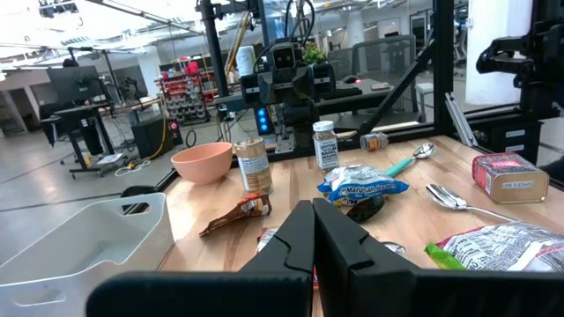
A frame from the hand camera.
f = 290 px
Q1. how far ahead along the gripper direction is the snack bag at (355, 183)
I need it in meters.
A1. Still 0.31 m.

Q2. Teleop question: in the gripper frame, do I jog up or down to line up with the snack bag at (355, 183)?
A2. It's down.

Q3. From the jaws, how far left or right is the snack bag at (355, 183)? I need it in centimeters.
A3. Just about 10 cm right.

